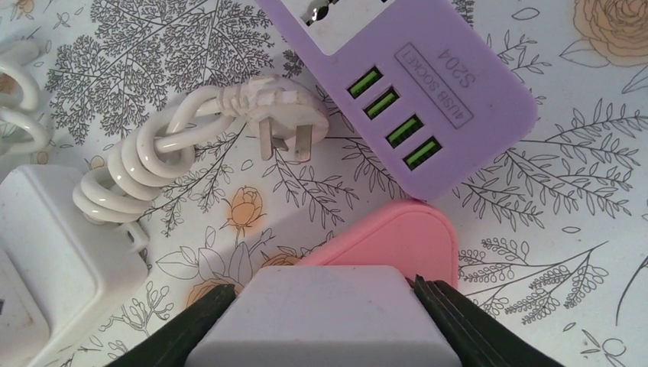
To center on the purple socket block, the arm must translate right.
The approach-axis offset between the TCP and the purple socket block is 4.5 centimetres.
